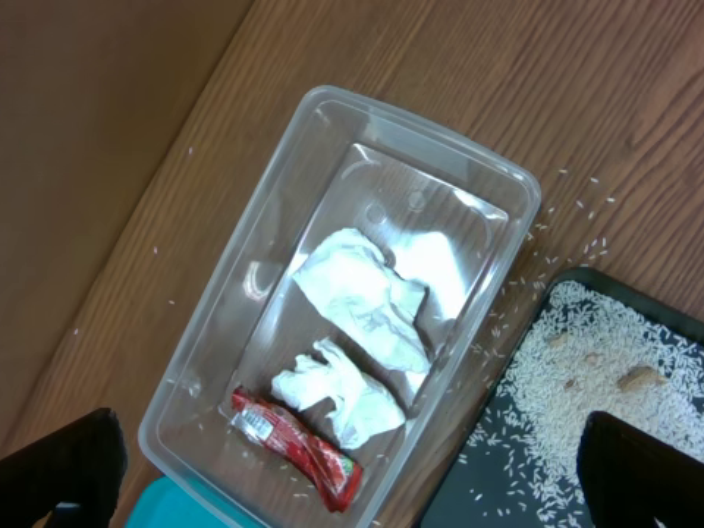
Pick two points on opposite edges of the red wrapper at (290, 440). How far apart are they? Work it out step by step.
True size ≈ 13.6 cm
Endpoints: (235, 391), (352, 495)
Size in pixels = √((352 − 235)² + (495 − 391)²) = 157 px
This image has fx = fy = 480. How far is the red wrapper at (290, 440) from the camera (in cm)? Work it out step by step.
Distance from the camera = focal length × true size ÷ size in pixels = 480 × 13.6 ÷ 157 = 41.6 cm
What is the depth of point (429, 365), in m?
0.38
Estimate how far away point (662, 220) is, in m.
0.37
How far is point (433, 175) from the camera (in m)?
0.42
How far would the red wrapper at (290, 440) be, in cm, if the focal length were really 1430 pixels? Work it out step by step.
Distance from the camera = focal length × true size ÷ size in pixels = 1430 × 13.6 ÷ 157 = 123.9 cm
